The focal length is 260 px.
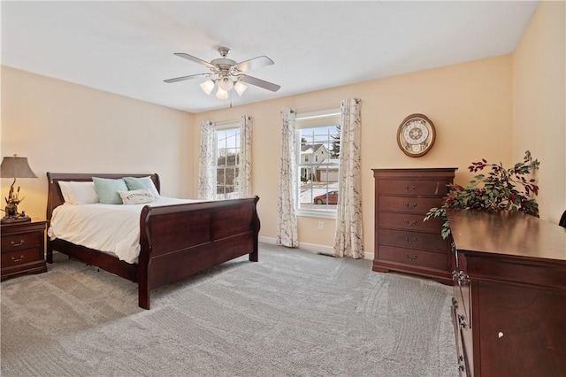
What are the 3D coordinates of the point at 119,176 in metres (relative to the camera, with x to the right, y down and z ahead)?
(-2.80, -0.20, 4.53)

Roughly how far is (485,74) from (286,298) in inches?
136

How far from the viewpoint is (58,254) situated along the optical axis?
157 inches

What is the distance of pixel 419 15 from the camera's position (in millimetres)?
2324

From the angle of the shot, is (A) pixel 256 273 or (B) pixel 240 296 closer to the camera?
(B) pixel 240 296

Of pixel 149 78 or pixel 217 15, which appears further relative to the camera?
pixel 149 78

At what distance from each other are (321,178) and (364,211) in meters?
0.95

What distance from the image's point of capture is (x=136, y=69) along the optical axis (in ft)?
11.5

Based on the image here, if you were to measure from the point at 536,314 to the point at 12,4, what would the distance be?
3854mm

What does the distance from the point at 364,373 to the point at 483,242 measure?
3.89ft

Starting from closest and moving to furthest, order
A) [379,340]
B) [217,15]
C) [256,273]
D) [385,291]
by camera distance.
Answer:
[379,340] → [217,15] → [385,291] → [256,273]

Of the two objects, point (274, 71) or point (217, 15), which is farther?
point (274, 71)

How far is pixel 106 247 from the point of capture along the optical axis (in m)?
2.78

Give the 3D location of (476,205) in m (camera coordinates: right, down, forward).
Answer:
(1.68, 0.15, 2.29)

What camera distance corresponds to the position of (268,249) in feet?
14.5

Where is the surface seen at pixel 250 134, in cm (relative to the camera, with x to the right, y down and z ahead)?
(-61, -104, 502)

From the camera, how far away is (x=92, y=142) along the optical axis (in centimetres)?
428

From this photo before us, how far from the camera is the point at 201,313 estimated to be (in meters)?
2.32

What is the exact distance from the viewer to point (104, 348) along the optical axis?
184 centimetres

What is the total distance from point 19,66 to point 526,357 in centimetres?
538

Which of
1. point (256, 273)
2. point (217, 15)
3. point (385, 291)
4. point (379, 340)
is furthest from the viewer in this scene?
point (256, 273)

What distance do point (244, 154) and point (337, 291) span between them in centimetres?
312

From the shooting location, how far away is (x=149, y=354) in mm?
1787
